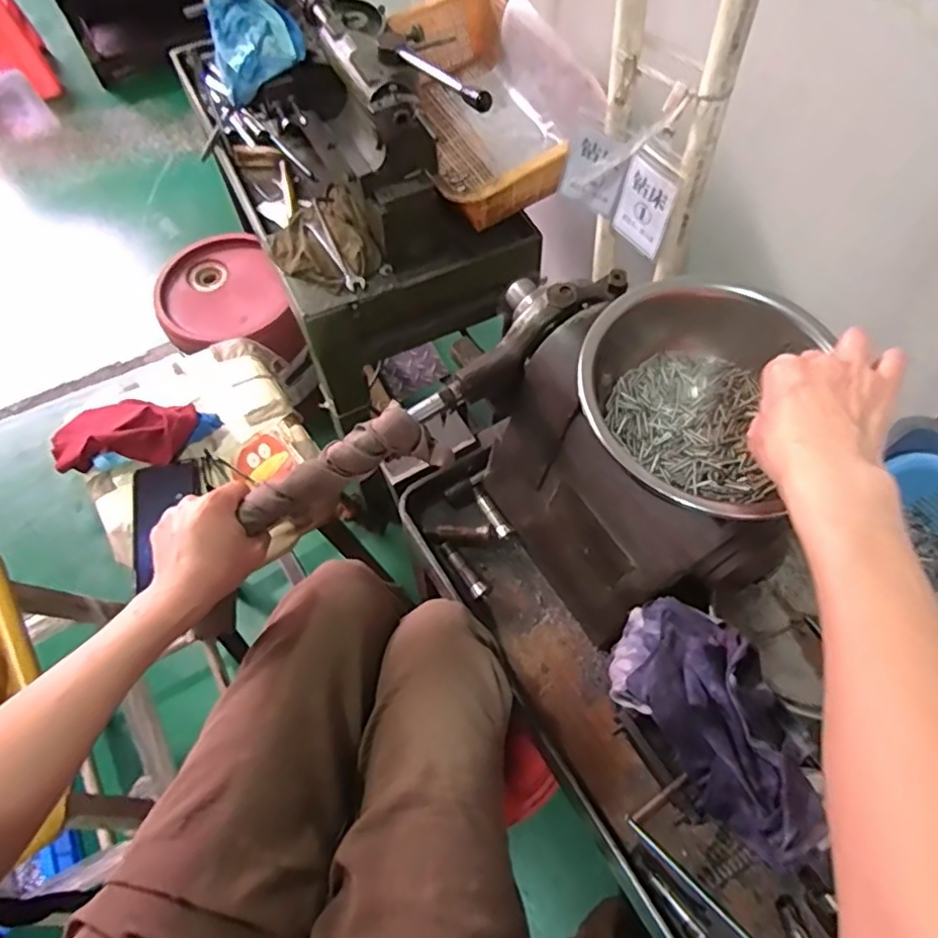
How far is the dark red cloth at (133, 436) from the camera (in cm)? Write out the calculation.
Edges: (50, 442), (196, 427)
Physical span ≈ 17.7 cm
Apparent span = √((196 − 50)² + (442 − 427)²) = 147 px
Focal length ≈ 620 px
Depth = focal length × physical span / apparent span = 620 × 17.7 / 147 = 74.7 cm
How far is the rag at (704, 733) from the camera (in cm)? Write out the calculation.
Edges: (632, 610), (823, 851)
Physical span ≈ 21.0 cm
Apparent span = √((823 − 632)² + (851 − 610)²) = 308 px
Depth = focal length × physical span / apparent span = 620 × 21.0 / 308 = 42.3 cm
